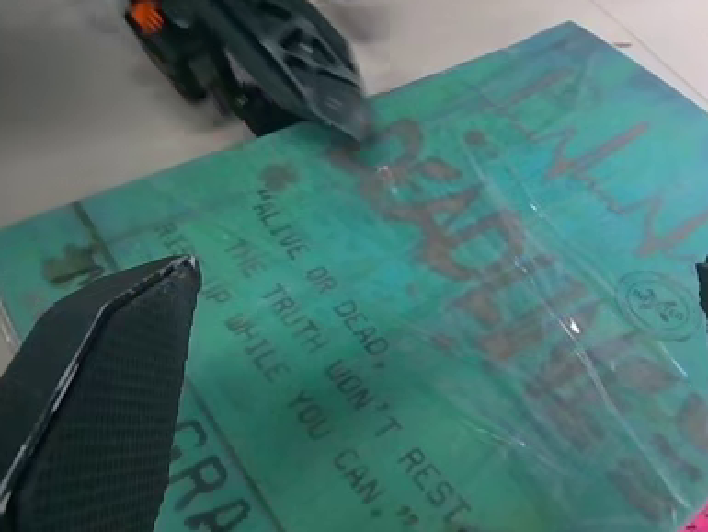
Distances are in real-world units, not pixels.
The direct distance between point column 569, row 166 and point column 569, row 308 works out to 6 centimetres.
The segment joining point column 387, row 358 and point column 315, row 429 has a length of 3 centimetres.
Comparing how far point column 74, row 17 and point column 188, row 30 are from the camera, the farther is point column 74, row 17.
By my estimate, point column 35, row 523 is 6 centimetres from the camera.
Point column 569, row 308 is at a depth of 22 centimetres.
From the camera's viewpoint, the farther of point column 569, row 166 and point column 315, row 429 is point column 569, row 166.
Relative to the camera, point column 387, row 358 sits at a depth of 20 centimetres.
